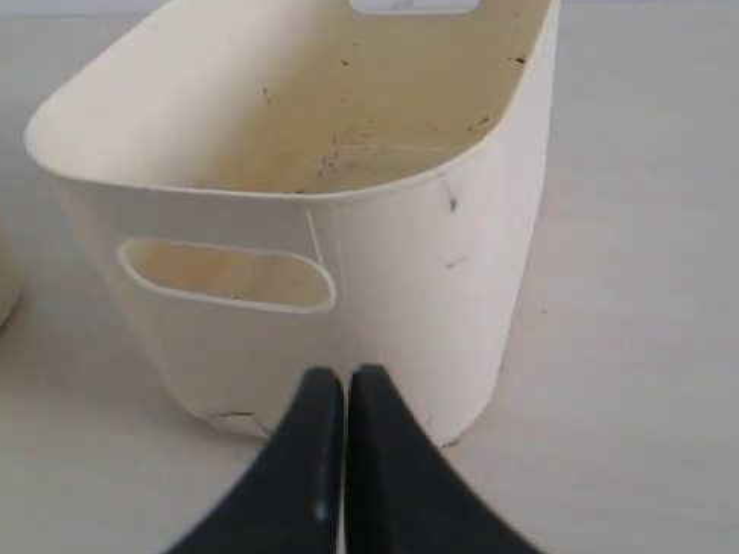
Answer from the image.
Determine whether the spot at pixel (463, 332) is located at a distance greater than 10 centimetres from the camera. yes
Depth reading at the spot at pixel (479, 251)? 25.2 centimetres
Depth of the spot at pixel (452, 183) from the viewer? 22.0 centimetres
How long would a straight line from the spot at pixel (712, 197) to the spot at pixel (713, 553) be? 20.6 centimetres
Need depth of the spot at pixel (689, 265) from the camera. 37.2 centimetres
